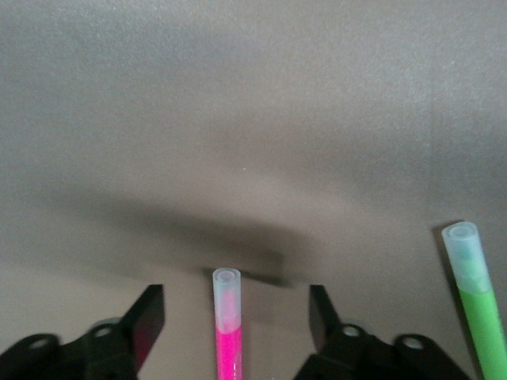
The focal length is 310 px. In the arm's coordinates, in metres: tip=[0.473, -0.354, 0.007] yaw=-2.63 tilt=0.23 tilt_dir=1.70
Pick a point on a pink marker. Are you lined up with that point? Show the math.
Pink marker: at (227, 328)
Going straight down, the gripper lands at: (239, 297)
Gap right in the picture ≈ -0.007 m
Gap up in the picture ≈ -0.020 m
Picture right, in the arm's axes = (cos(yaw), sin(yaw)) = (cos(-2.63), sin(-2.63)) = (-0.872, -0.490)
Picture up, in the arm's axes = (-sin(yaw), cos(yaw)) = (0.490, -0.872)
Move = gap right × picture right + gap up × picture up = -0.007 × (-0.872, -0.490) + (-0.020) × (0.490, -0.872) = (-0.004, 0.021) m
Target = tip + move = (0.473, -0.354) + (-0.004, 0.021) = (0.469, -0.333) m
Length of the move = √((-0.004)² + 0.021²) = 0.021 m
Lined up (within 0.02 m)? 0.021 ≥ 0.02, so no
